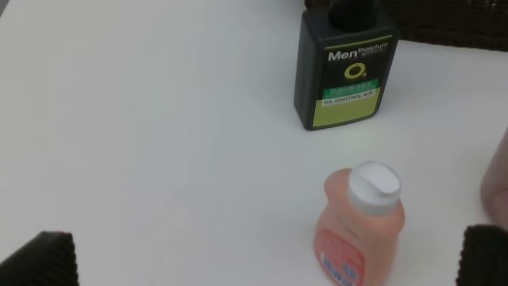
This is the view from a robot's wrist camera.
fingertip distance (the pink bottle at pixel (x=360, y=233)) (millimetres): 227
